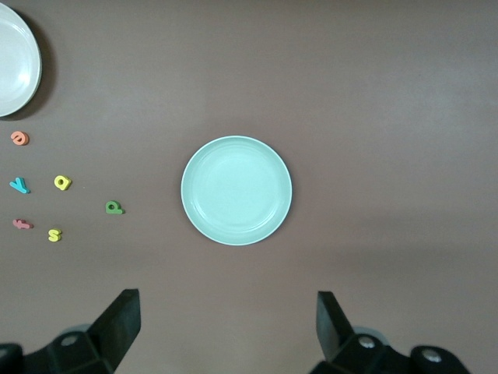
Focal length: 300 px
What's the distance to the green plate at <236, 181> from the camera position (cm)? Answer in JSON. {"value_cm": 55.3}
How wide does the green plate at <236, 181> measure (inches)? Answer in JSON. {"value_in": 7.7}
